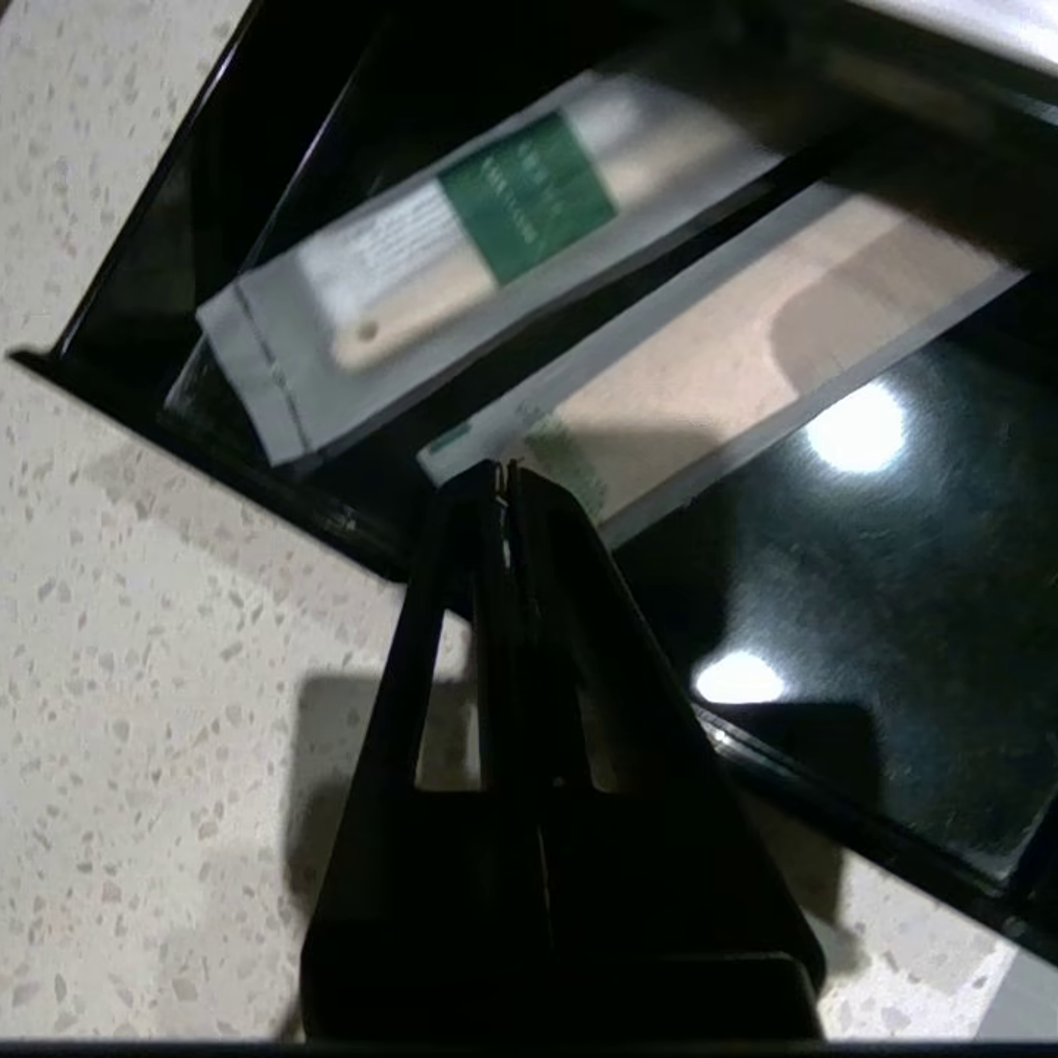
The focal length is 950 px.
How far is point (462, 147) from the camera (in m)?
0.20
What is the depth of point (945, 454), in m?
0.19
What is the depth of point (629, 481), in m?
0.19
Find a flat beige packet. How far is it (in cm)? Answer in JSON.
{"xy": [756, 354], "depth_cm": 18.4}
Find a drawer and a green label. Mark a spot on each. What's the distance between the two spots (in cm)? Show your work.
Drawer: pixel (960, 587), depth ≈ 18.7 cm
Green label: pixel (531, 197), depth ≈ 18.8 cm
Gap across the image ≈ 11.5 cm
Depth gap = 18.8 − 18.7 = 0.1 cm
Straight-line distance = √(gap across the image² + depth gap²) = √(11.5² + 0.1²) = 11.5 cm
